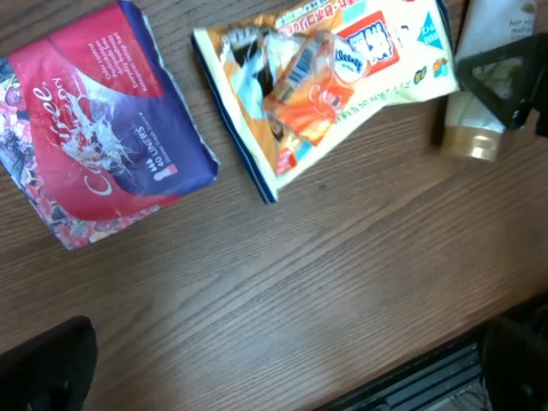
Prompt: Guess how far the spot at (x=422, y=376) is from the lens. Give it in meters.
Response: Roughly 0.43 meters.

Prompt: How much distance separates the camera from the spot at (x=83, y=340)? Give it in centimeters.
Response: 9 centimeters or so.

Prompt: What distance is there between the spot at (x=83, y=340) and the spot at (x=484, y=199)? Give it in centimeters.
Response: Close to 42 centimeters.

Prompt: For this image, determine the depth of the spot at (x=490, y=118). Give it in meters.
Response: That's 0.33 meters.

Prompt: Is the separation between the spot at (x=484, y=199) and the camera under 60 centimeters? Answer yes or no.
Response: Yes.

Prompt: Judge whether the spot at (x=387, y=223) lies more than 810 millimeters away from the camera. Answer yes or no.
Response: No.

